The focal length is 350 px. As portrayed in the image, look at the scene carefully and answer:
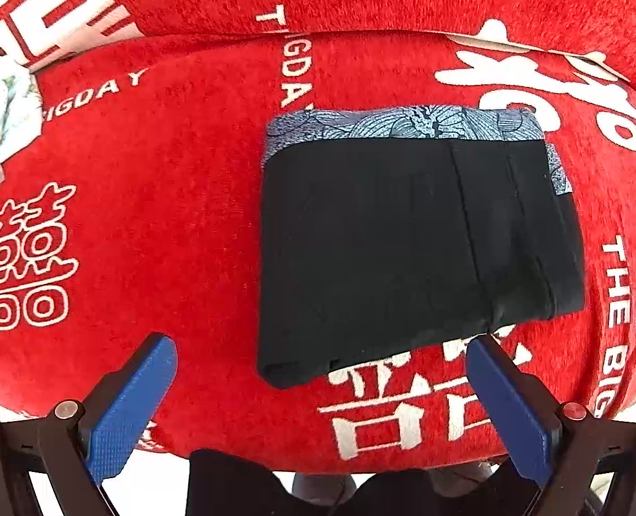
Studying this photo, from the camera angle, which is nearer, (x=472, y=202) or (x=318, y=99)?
(x=472, y=202)

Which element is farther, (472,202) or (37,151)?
(37,151)

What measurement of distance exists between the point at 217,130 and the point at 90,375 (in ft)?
0.954

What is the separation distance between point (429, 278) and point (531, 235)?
9.5cm

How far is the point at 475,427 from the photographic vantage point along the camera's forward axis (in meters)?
0.288

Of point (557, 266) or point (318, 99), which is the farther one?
point (318, 99)

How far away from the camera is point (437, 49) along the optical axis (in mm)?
339

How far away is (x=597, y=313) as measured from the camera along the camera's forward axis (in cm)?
28.0

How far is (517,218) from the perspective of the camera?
0.242 m

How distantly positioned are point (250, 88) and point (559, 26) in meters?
0.376

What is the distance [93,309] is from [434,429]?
353mm

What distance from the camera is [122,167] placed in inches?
12.78

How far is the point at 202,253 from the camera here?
310 mm

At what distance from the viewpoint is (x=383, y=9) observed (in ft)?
0.945

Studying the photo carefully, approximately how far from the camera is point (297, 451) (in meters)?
0.296

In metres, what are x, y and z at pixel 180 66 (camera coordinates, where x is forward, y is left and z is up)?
(0.342, 0.162, 0.221)

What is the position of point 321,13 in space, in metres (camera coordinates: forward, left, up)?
(0.296, -0.004, 0.249)

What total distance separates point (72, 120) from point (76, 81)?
0.218 feet

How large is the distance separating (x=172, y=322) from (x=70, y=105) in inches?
12.00

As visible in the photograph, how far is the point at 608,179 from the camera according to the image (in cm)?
30.6

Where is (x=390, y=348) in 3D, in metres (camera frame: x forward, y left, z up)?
(0.229, -0.049, -0.061)
